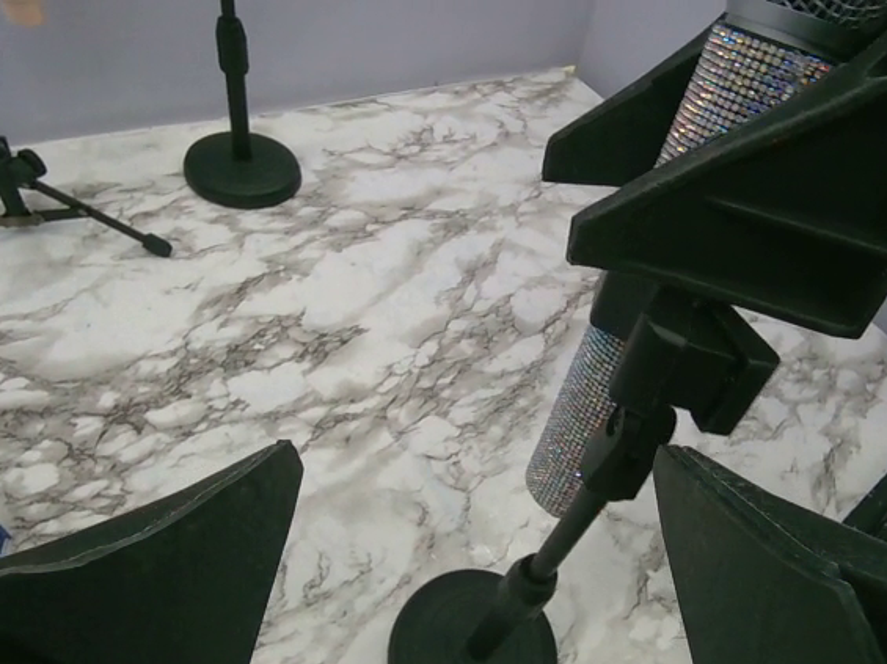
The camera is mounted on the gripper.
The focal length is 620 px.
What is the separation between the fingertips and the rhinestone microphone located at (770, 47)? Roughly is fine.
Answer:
~13 centimetres
